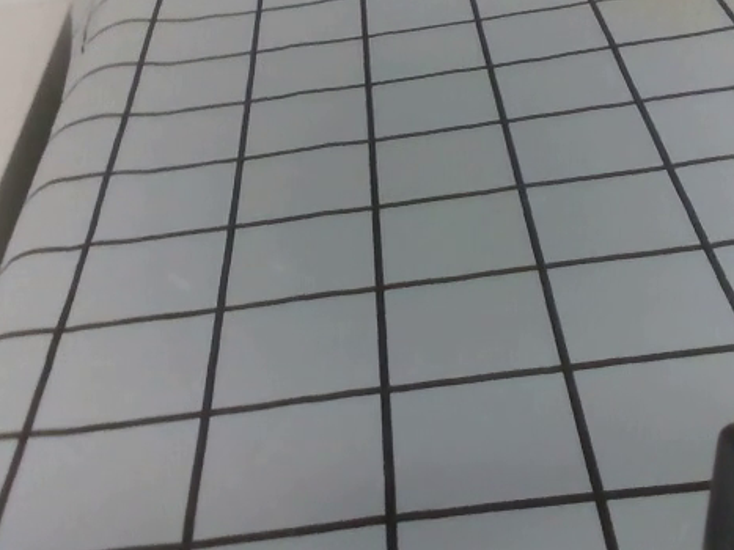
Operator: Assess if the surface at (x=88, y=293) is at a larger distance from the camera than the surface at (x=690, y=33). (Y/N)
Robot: N
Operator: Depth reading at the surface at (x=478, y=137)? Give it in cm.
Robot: 34.6
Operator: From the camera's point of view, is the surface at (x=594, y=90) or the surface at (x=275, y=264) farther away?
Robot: surface at (x=594, y=90)
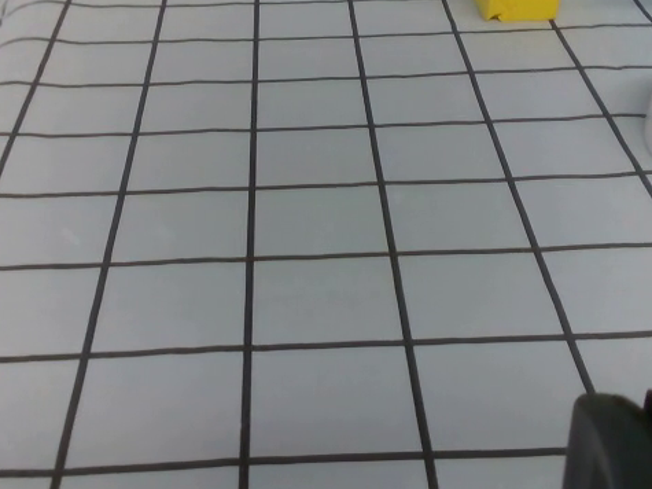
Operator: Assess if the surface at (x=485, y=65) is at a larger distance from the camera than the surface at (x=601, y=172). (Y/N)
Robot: Y
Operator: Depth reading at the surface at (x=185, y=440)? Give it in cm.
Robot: 23.0
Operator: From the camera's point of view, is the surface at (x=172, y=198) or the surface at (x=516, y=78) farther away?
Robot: surface at (x=516, y=78)
